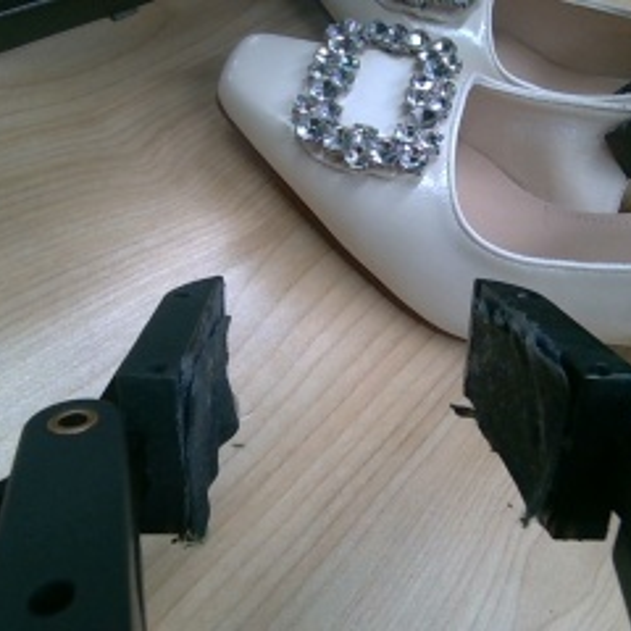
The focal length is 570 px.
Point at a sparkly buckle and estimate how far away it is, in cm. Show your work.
Pixel: (356, 148)
Endpoints: (309, 77), (446, 117)
Apparent span = sqrt((446 - 309)**2 + (117 - 77)**2) = 143 px
Physical span ~ 3.9 cm
Depth = focal length * physical span / apparent span = 570 * 3.9 / 143 = 15.5 cm
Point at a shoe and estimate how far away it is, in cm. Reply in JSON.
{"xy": [495, 211], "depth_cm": 18.4}
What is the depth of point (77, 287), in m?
0.15
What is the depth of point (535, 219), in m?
0.18
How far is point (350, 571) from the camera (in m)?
0.15
